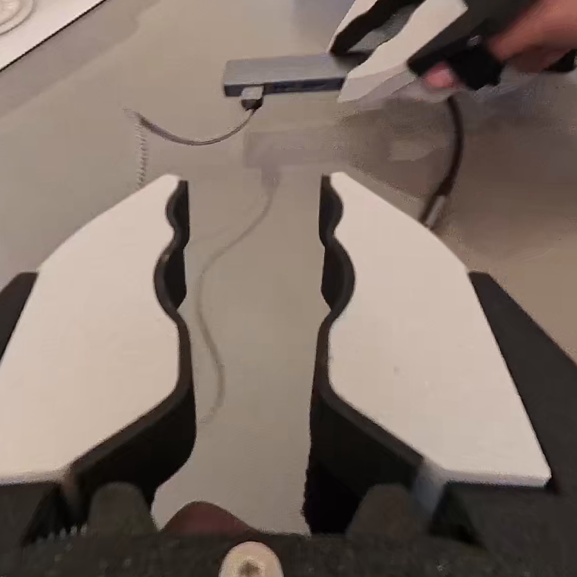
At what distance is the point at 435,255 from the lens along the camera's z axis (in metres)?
0.099

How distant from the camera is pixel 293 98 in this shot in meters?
0.381

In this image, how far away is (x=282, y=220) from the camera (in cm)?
32.7

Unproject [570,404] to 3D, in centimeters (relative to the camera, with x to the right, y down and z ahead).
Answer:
(3.8, 1.4, 7.5)

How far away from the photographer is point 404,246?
101 mm

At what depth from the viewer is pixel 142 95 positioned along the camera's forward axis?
15.75 inches

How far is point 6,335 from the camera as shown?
0.260ft

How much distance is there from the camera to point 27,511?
2.38 inches

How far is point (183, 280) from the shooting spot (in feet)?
0.387

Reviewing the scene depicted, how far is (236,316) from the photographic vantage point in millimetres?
298

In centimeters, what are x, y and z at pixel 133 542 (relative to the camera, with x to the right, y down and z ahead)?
(-1.6, 2.4, 5.5)

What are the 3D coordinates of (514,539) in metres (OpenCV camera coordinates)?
(0.024, 0.026, 0.062)
